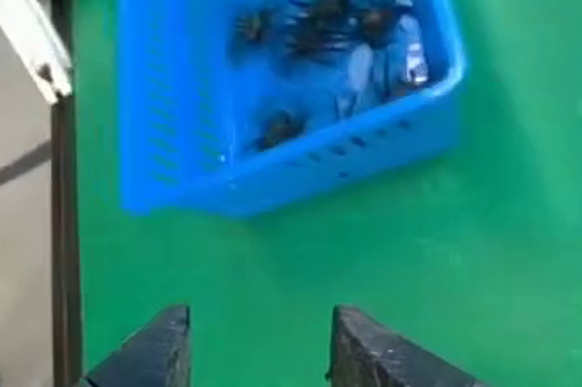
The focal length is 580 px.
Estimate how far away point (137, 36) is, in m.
0.22
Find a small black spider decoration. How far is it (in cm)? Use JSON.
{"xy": [384, 11], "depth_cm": 21.8}
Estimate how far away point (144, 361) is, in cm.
8.1
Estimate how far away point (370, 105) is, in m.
0.21
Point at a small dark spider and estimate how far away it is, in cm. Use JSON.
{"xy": [285, 122], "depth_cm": 23.2}
